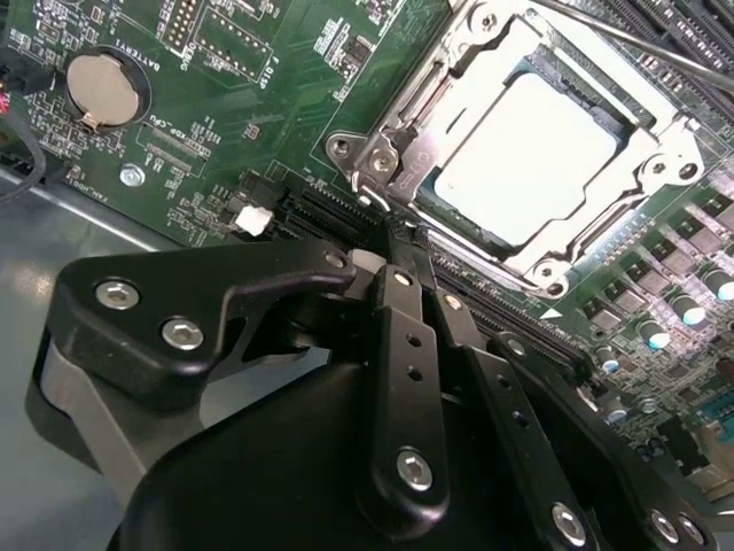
The spot at (140, 85) is how far from the camera? (Unit: metres) Format: JSON
Answer:
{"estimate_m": 0.130}
Between the spot at (694, 137) and the spot at (140, 85), what's the distance? (Unit: metres) Format: JSON
Answer:
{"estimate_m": 0.165}
Compute the depth of the spot at (181, 115) in camera coordinates. (Unit: metres) Format: JSON
Answer:
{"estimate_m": 0.138}
